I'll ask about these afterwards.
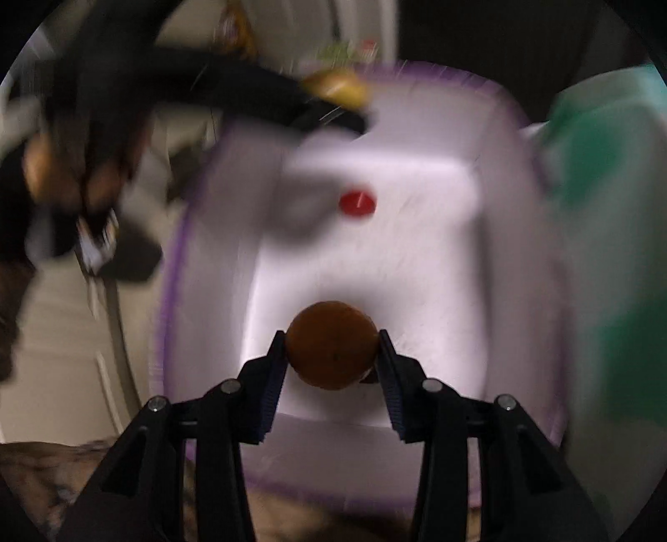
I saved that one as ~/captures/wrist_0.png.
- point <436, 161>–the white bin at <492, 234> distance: 0.100 m
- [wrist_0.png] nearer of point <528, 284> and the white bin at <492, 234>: point <528, 284>
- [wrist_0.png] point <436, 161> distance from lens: 0.246 m
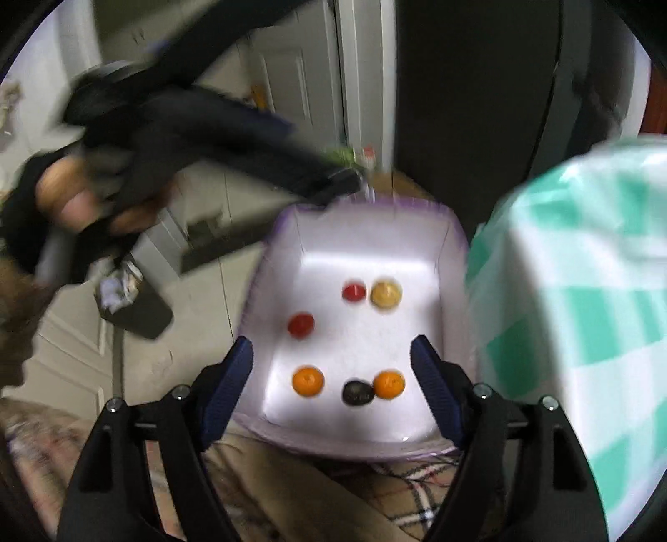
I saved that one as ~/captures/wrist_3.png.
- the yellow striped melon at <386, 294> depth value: 0.409 m
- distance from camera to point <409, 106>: 0.763 m
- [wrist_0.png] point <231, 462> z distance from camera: 0.045 m
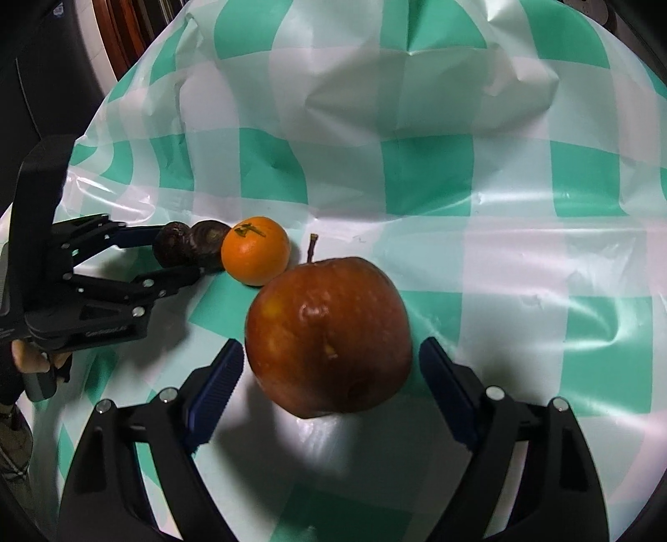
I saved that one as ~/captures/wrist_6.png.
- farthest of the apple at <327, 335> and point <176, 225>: point <176, 225>
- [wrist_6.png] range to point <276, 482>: 0.090 m
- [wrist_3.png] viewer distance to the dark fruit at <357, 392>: 0.314 m
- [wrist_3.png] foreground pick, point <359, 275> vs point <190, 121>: point <190, 121>
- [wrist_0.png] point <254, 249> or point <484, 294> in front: point <484, 294>
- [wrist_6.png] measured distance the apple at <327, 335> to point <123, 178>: 0.303 m
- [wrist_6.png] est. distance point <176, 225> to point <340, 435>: 0.192 m
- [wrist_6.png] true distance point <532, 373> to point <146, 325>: 0.204 m
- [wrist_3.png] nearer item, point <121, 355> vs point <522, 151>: point <522, 151>
